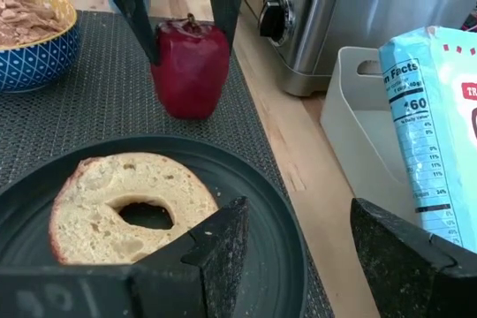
Only counting the approach direction, the bagel at 117,180 is forward of the fingertip plane by 7.8 centimetres.
The off-center distance of the bagel at 117,180 from the gripper centerline is 11.7 centimetres left.
